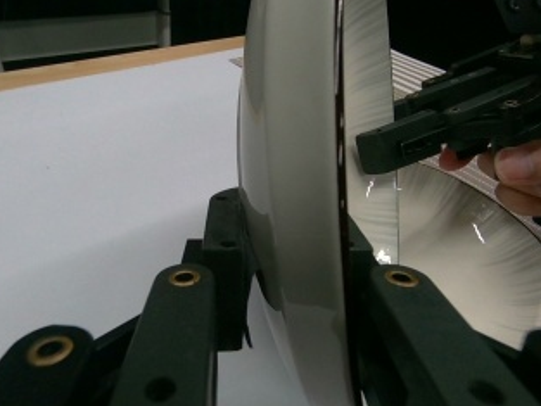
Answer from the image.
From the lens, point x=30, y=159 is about 28.9 centimeters away.
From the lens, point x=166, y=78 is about 44.5 centimeters away.
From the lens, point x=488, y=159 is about 22.2 centimeters away.
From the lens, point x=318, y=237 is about 6.8 centimeters away.
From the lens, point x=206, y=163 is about 32.4 centimeters away.
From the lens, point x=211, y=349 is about 5.5 centimeters away.
